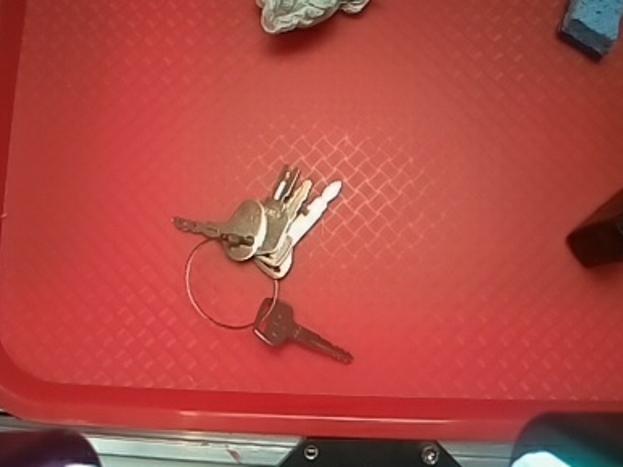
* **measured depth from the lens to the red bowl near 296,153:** can't see any red bowl
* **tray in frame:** yes
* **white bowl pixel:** not in view
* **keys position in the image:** 259,240
